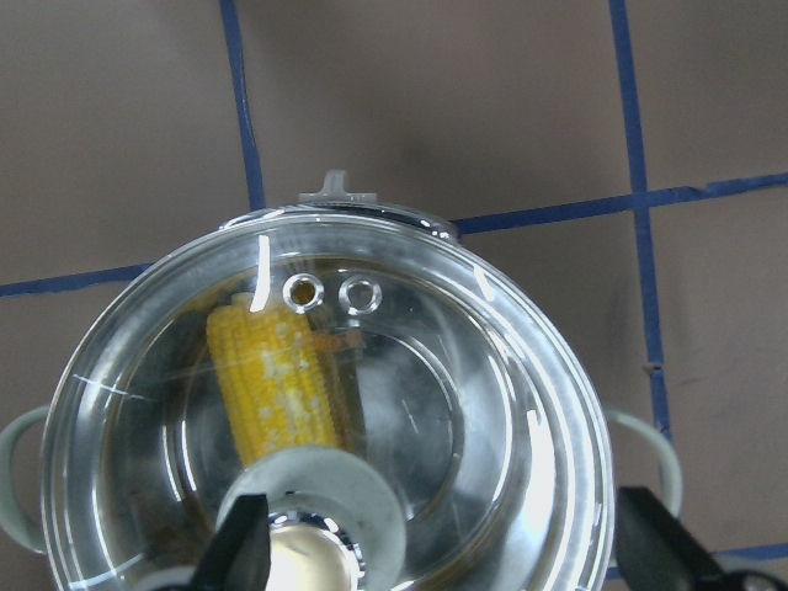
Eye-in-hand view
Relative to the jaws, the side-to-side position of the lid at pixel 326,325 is 1.9 inches left.
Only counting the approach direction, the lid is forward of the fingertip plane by 5.7 inches.
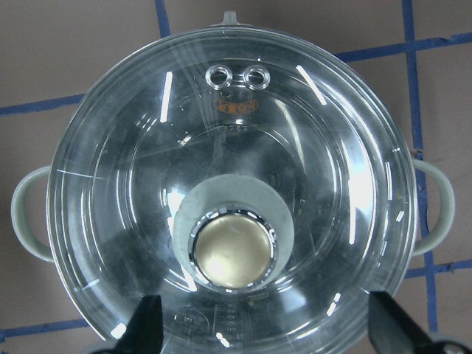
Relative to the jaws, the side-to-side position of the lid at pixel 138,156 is 3.4 inches left.
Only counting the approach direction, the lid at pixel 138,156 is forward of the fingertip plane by 4.2 inches.
